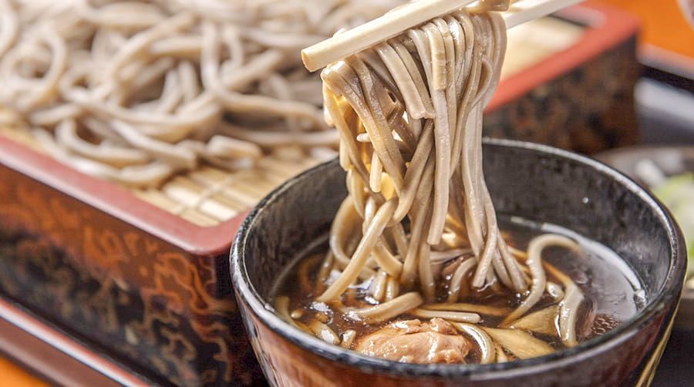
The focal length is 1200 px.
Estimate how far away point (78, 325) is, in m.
0.449
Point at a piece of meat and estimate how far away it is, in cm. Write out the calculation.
Pixel: (416, 343)
Endpoints: (358, 341), (469, 344)
Size in the image = sqrt((469 - 358)^2 + (344 - 341)^2) = 111 px
True size ≈ 3.1 cm
Depth = focal length * true size / size in the image = 1200 * 3.1 / 111 = 33.5 cm
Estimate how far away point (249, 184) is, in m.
0.464
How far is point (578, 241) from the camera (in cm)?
40.0
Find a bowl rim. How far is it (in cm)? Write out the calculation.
Pixel: (470, 369)
Endpoints: (239, 301), (683, 277)
Size in the image = sqrt((683 - 239)^2 + (301 - 277)^2) = 445 px
True size ≈ 11.4 cm
Depth = focal length * true size / size in the image = 1200 * 11.4 / 445 = 30.7 cm
